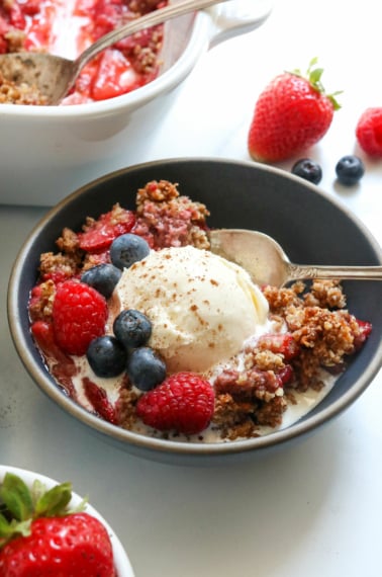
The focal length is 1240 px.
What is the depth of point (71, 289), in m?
0.45
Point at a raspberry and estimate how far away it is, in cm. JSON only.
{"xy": [178, 404], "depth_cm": 42.6}
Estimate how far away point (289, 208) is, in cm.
50.1
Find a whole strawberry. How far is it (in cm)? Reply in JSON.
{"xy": [290, 115], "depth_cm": 53.7}
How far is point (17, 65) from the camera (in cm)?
52.8
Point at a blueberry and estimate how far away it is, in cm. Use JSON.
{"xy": [106, 356], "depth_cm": 44.0}
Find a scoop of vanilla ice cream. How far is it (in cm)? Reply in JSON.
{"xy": [194, 305], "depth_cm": 45.8}
